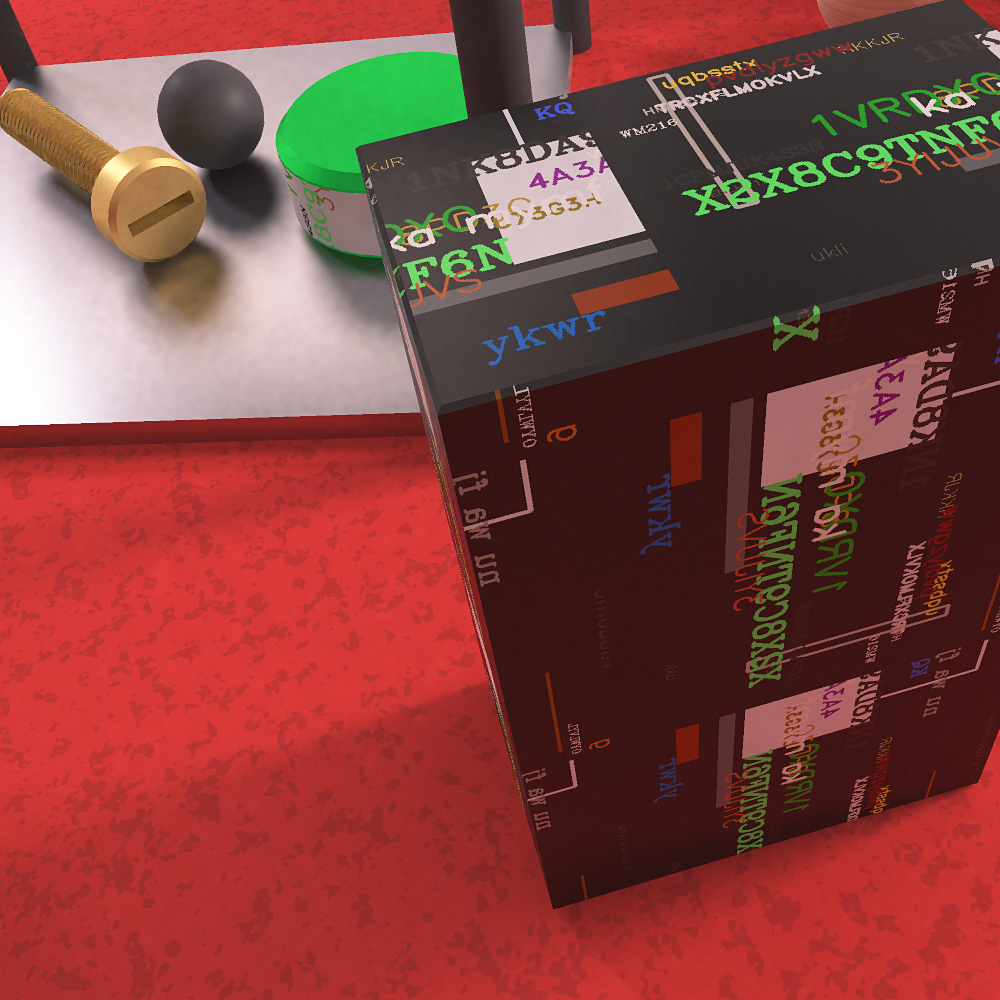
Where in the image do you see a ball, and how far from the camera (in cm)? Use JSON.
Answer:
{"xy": [210, 114], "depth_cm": 42.4}

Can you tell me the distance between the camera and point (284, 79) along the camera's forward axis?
19.45 inches

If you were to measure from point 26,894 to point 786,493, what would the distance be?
21.0cm

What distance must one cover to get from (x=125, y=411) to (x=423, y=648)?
13.4cm

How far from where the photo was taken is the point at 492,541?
158mm

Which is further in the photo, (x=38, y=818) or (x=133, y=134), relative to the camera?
(x=133, y=134)

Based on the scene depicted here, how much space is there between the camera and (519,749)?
201 mm

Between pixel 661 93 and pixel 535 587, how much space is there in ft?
0.258

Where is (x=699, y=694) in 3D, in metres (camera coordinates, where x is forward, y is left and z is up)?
(0.202, -0.035, -0.034)

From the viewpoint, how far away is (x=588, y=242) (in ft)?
0.511

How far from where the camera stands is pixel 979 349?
0.506 feet

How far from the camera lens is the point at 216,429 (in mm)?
363

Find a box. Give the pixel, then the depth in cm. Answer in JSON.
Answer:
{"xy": [720, 433], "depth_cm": 15.4}

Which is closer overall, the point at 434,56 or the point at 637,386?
the point at 637,386

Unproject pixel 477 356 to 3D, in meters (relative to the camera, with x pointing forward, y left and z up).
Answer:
(0.144, 0.003, 0.018)

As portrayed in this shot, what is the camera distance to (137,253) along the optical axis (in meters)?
0.405

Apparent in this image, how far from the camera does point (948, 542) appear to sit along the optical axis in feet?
0.612

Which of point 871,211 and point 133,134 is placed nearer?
point 871,211

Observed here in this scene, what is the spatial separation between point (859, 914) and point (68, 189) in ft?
1.275
